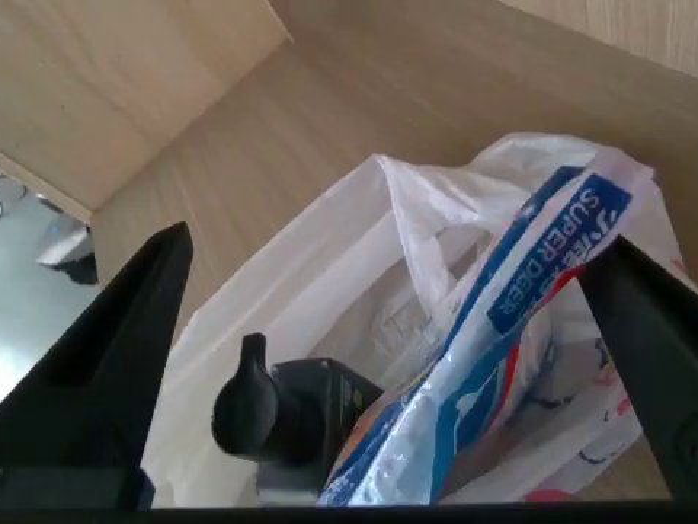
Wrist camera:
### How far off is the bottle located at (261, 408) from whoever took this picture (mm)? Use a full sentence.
The camera is separated from the bottle located at (261, 408) by 173 mm.

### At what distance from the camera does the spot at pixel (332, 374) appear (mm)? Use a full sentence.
From where the picture was taken, the spot at pixel (332, 374) is about 206 mm away.

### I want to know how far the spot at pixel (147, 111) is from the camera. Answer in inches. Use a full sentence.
The z-distance from the camera to the spot at pixel (147, 111) is 21.3 in.

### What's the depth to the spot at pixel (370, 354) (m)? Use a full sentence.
The camera sees the spot at pixel (370, 354) at a depth of 0.304 m.

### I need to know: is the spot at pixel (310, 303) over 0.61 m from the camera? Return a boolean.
false

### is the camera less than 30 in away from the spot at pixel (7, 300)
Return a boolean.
false

